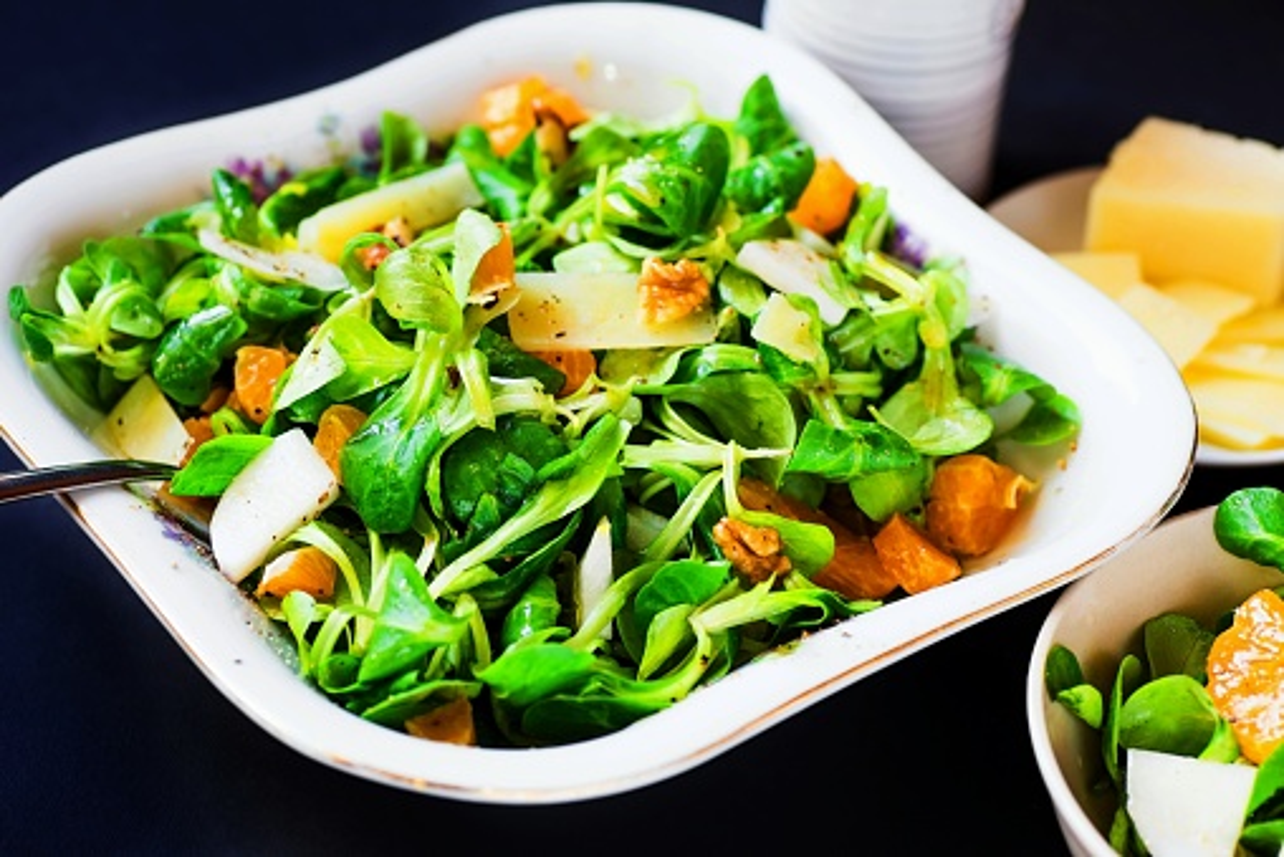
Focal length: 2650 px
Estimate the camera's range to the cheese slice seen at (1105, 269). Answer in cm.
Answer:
70.0 centimeters
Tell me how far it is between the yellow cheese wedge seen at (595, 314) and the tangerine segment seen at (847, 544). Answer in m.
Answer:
0.076 meters
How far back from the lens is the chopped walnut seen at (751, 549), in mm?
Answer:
550 millimeters
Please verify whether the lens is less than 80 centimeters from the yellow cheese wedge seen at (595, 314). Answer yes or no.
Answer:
yes
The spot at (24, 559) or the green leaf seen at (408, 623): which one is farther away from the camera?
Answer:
the spot at (24, 559)
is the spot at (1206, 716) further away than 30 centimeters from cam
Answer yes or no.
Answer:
yes
